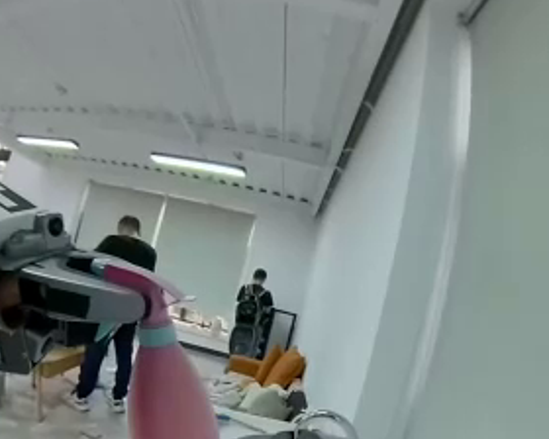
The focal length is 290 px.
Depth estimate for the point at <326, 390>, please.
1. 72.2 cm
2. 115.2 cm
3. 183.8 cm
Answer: 2
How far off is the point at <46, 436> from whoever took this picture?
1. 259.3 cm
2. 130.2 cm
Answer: 2
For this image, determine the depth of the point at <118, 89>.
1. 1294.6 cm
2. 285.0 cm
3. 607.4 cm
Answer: 2
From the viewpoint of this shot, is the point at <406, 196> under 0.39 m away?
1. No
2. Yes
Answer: 1
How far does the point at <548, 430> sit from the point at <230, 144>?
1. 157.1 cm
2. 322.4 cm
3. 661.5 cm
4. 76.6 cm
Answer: 2
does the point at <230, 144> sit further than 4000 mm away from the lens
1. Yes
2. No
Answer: 2
